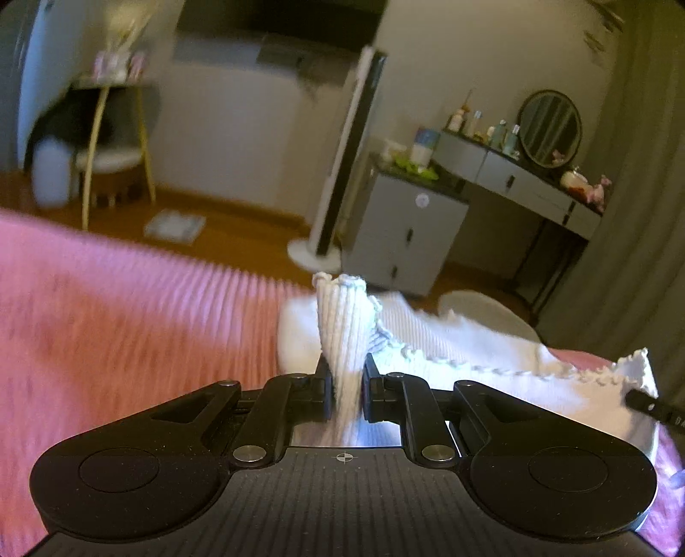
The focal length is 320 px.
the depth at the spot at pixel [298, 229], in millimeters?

about 1734 millimeters

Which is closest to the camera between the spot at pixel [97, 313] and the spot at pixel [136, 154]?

the spot at pixel [97, 313]

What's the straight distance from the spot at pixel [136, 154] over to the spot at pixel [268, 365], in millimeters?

about 1668 millimeters

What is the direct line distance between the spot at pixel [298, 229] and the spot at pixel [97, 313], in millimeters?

about 1504 millimeters

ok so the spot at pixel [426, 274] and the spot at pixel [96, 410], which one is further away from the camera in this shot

the spot at pixel [426, 274]

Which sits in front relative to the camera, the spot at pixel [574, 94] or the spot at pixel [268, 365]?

the spot at pixel [268, 365]

